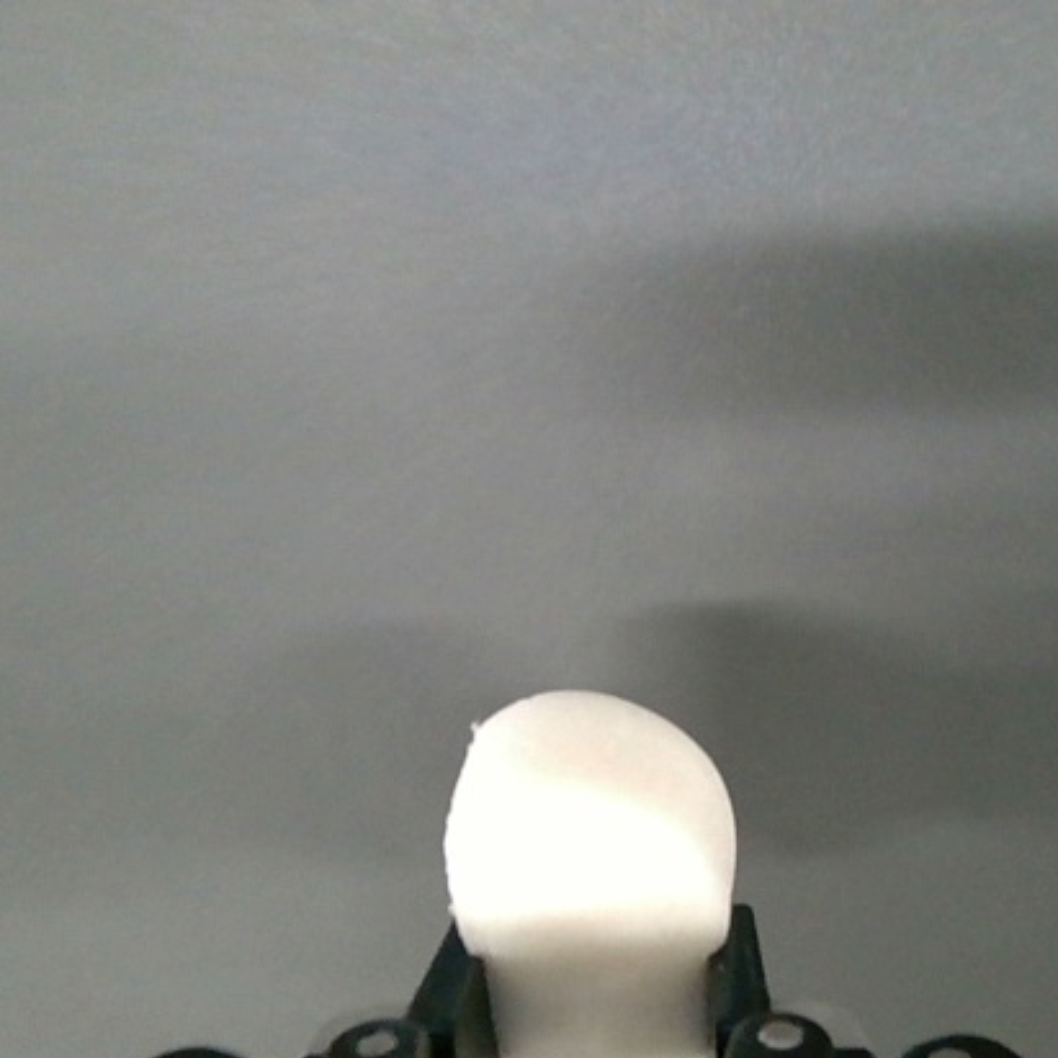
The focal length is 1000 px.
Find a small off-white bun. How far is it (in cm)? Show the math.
Pixel: (590, 837)
Edges: (451, 904), (729, 904)
Size in pixels = 729 - 451 = 278 px
Physical size: about 4.0 cm
Distance from the camera = focal length * physical size / size in pixels = 1000 * 4.0 / 278 = 14.4 cm
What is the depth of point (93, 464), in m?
0.215
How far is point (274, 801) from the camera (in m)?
0.252
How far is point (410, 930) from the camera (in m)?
0.268
